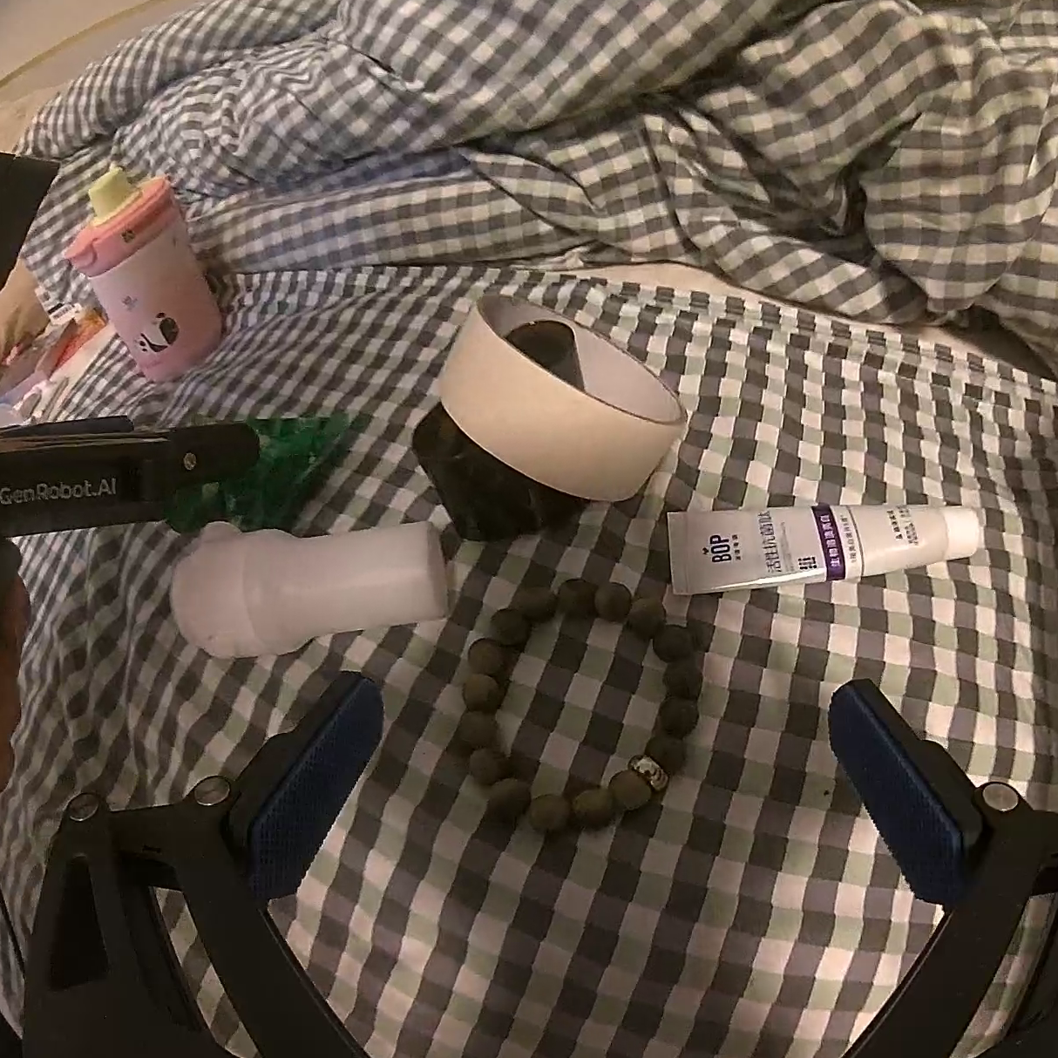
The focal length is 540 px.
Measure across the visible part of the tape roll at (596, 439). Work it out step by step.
Physical size: about 7.4 cm
Edges: (454, 343), (660, 462)
Apparent size = sqrt((660 - 454)^2 + (462 - 343)^2) = 238 px
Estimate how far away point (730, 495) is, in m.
0.19
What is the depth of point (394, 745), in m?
0.15
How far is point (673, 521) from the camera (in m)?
0.19
